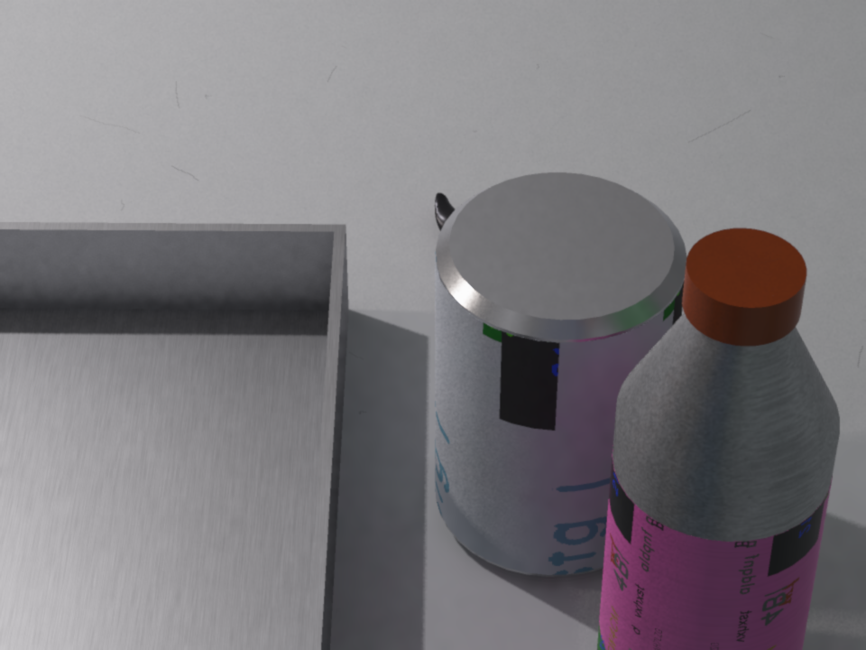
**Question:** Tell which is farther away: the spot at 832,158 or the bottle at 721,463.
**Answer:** the spot at 832,158

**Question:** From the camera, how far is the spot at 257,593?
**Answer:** 70.7 centimetres

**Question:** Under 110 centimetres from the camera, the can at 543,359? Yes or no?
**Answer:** yes

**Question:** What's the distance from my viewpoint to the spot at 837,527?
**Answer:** 73.1 centimetres

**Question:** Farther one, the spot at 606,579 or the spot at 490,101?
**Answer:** the spot at 490,101

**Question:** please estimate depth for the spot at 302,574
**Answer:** 71.3 centimetres

